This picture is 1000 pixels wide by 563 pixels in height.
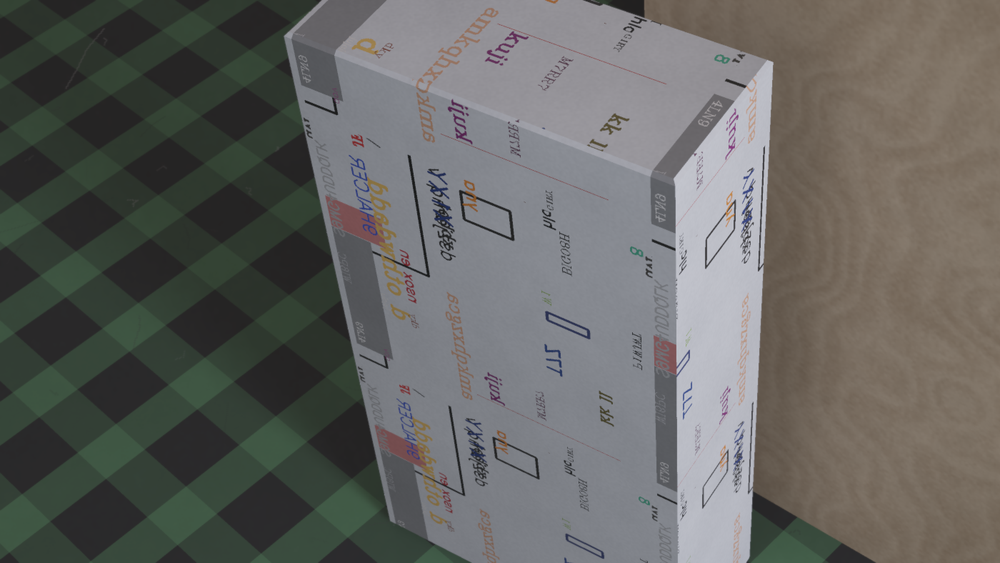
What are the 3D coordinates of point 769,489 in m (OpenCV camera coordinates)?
(0.069, 0.053, 0.452)

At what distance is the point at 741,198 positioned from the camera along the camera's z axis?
1.099 feet

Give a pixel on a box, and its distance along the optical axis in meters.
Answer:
[546, 269], 0.341 meters

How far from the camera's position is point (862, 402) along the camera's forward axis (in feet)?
1.318

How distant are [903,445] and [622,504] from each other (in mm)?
68

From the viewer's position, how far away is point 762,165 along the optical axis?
33.9 centimetres

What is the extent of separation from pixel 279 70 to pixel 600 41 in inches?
10.80

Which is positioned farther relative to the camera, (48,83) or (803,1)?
(48,83)

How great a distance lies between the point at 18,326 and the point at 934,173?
29.0 cm

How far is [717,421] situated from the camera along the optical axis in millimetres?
376

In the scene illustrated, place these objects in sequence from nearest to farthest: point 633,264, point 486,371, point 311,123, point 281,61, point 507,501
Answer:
1. point 633,264
2. point 311,123
3. point 486,371
4. point 507,501
5. point 281,61

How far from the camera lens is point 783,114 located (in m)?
0.357

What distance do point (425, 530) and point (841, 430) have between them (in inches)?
4.35

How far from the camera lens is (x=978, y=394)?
372 mm

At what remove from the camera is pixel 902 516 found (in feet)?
1.378

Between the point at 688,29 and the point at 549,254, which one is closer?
the point at 549,254

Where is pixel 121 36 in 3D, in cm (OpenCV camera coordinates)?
(-13.0, -8.4, 60.4)

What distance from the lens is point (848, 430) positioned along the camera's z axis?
412 mm
